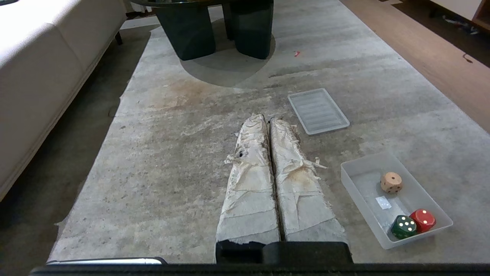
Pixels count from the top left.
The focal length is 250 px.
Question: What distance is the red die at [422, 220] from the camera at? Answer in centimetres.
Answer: 65.5 centimetres.

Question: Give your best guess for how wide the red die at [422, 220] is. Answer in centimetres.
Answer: 5.3 centimetres.

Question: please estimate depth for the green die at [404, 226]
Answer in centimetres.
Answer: 64.9 centimetres.

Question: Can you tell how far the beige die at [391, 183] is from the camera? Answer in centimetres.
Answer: 74.3 centimetres.

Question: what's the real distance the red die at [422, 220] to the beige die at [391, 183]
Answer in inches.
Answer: 5.0 inches.

